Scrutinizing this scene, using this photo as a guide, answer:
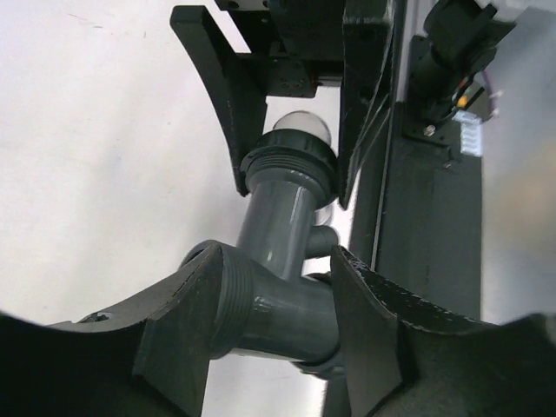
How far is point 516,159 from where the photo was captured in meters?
0.479

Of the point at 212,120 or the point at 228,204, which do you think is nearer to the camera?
the point at 228,204

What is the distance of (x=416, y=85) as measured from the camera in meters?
0.484

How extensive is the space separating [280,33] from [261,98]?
6.6 centimetres

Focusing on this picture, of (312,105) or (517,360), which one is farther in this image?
(312,105)

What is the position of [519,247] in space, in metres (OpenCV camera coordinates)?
(0.304, 0.042, 0.429)

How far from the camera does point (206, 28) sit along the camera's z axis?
0.585 ft

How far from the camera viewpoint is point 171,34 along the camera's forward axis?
0.497m

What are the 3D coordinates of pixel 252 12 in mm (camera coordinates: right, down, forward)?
(-16, -118, 198)

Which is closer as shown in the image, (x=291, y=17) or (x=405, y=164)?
(x=291, y=17)

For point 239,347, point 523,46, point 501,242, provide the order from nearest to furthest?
point 239,347, point 501,242, point 523,46

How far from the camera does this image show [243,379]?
1.139 ft

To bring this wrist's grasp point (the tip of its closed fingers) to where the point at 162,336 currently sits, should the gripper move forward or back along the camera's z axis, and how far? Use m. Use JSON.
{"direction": "back", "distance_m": 0.072}

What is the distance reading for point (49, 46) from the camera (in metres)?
0.468

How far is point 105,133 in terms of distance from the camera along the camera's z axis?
43.0 cm

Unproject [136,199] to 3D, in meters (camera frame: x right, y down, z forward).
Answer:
(-0.170, -0.017, 0.403)

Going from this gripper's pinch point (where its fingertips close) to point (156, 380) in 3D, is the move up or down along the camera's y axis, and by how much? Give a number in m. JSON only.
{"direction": "down", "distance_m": 0.019}

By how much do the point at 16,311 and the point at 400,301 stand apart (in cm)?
40.7

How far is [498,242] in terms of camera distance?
42.8 centimetres

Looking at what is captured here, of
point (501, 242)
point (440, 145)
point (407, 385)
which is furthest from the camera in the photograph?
point (440, 145)

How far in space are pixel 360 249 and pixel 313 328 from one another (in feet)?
0.793

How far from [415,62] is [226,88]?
0.417m

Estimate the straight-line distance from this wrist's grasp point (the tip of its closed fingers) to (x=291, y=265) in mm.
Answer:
40

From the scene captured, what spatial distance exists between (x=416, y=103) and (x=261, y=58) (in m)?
0.345

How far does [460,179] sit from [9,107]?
0.593 m

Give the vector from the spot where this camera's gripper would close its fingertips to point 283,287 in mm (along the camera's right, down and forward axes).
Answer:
(3, 21, 29)

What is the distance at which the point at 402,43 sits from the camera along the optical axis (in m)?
0.540
